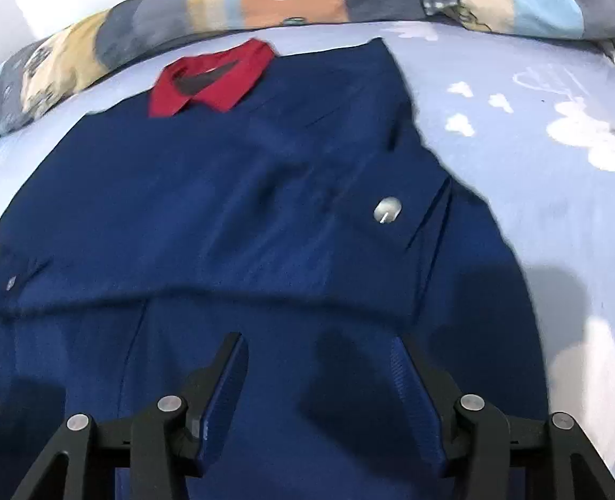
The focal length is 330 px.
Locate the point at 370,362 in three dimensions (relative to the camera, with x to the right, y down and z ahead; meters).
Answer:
(0.032, 0.058, 0.161)

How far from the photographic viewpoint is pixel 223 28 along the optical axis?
44.2 centimetres

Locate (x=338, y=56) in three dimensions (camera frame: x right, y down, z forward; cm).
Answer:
(3.4, -21.9, 32.7)

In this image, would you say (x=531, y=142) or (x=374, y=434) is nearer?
(x=374, y=434)

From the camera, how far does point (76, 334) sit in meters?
0.194

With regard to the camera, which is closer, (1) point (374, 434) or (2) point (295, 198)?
(1) point (374, 434)

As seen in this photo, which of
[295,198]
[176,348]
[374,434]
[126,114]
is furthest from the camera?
[126,114]

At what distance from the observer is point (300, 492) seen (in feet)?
0.431

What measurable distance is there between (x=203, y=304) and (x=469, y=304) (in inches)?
6.13

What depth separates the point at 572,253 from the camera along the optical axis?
0.172 metres

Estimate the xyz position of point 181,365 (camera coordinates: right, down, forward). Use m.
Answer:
(-0.074, 0.067, 0.174)

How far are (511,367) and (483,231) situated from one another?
3.41 inches

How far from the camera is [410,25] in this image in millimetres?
393

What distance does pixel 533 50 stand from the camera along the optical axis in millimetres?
328

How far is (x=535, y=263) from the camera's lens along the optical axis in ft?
0.575

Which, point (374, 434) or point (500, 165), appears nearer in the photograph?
point (374, 434)

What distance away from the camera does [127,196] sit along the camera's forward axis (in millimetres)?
247

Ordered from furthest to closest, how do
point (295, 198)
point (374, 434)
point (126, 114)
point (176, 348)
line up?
point (126, 114) > point (295, 198) > point (176, 348) > point (374, 434)

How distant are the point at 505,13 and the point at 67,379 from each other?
674 mm

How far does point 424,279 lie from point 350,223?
0.181 feet

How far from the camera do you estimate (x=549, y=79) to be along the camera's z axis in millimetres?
286

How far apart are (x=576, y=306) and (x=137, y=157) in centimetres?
37.5

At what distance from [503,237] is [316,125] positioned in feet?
0.551
